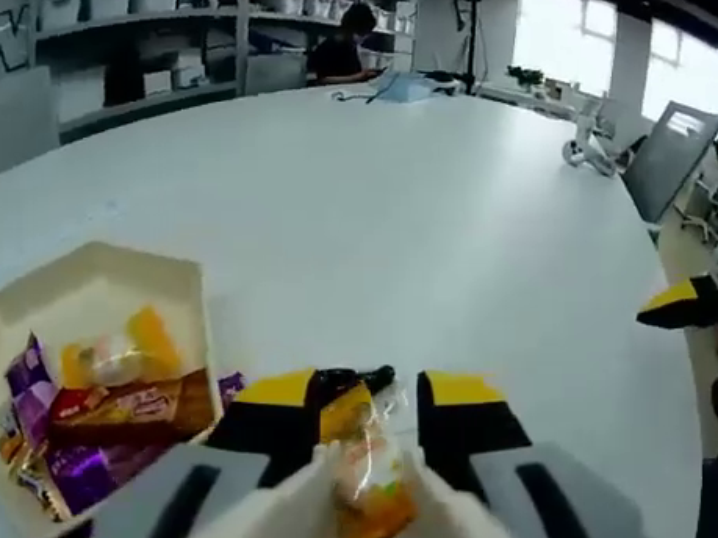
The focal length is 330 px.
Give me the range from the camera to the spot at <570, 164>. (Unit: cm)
~56.5 cm.
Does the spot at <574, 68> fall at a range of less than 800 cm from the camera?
Yes.
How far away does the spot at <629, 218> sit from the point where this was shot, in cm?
~37.4 cm.
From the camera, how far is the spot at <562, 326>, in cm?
~20.8 cm.
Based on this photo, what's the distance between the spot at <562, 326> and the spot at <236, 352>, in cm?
~22.2 cm.
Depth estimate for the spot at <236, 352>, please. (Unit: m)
~0.182 m.
